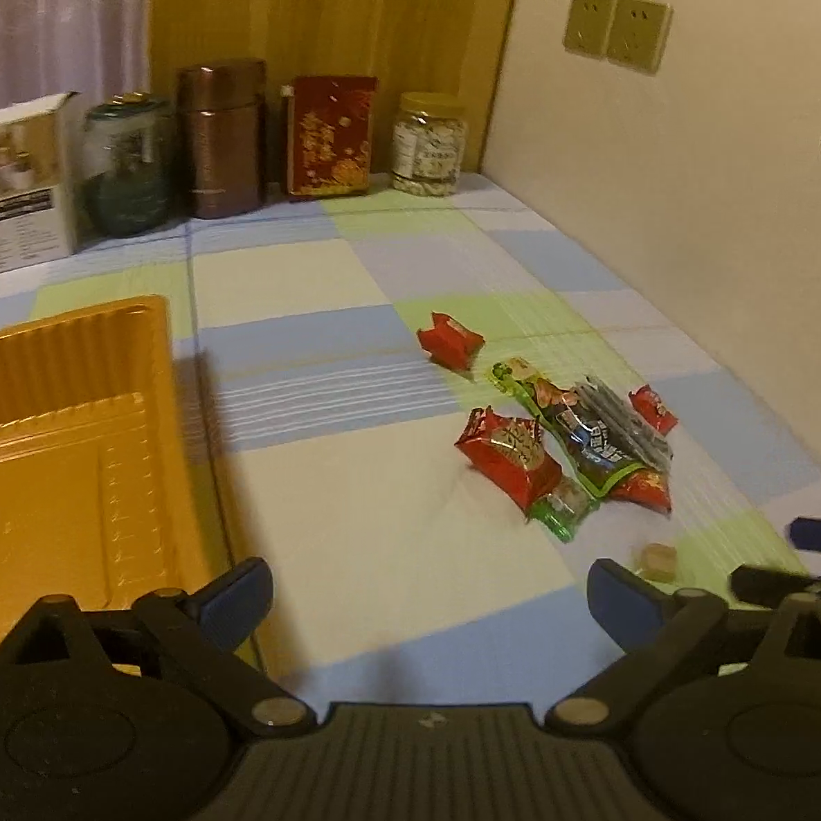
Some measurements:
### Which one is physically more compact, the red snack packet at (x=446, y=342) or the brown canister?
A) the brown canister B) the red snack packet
B)

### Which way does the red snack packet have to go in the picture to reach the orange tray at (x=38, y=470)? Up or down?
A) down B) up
A)

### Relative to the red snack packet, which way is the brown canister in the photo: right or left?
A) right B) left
B)

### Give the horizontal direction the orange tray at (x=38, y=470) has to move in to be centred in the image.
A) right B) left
A)

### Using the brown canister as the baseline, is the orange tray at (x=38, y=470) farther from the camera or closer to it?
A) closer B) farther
A)

